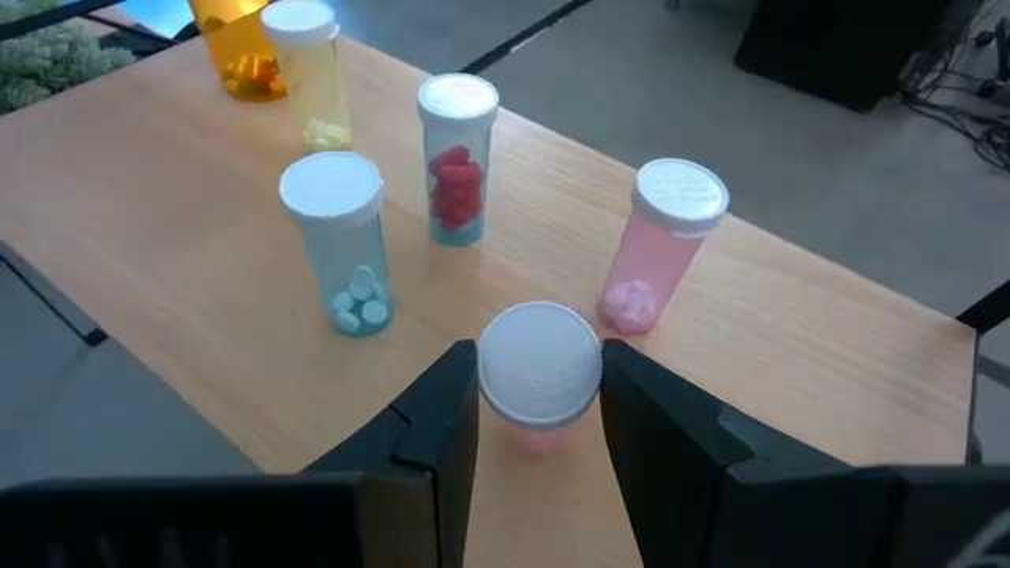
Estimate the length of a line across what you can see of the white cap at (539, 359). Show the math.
Physical span ≈ 2.6 cm
Edges: (539, 302), (539, 428)
Span in pixels = 428 - 302 = 126 px
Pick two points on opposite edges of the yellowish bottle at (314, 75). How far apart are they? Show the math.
Physical span ≈ 2.2 cm
Edges: (286, 85), (338, 67)
Span in pixels = √((338 - 286)² + (85 - 67)²) = 55 px
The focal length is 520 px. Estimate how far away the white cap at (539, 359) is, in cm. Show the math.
Distance from the camera = focal length · physical span / span in pixels = 520 · 2.6 / 126 = 10.7 cm
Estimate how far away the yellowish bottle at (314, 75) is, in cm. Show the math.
Distance from the camera = focal length · physical span / span in pixels = 520 · 2.2 / 55 = 20.8 cm
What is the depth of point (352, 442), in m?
0.065
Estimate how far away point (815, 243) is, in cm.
163.5
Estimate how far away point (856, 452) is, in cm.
16.6
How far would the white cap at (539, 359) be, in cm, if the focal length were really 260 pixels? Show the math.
Distance from the camera = focal length · physical span / span in pixels = 260 · 2.6 / 126 = 5.4 cm
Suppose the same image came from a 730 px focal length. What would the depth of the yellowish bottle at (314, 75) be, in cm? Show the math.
Distance from the camera = focal length · physical span / span in pixels = 730 · 2.2 / 55 = 29.2 cm
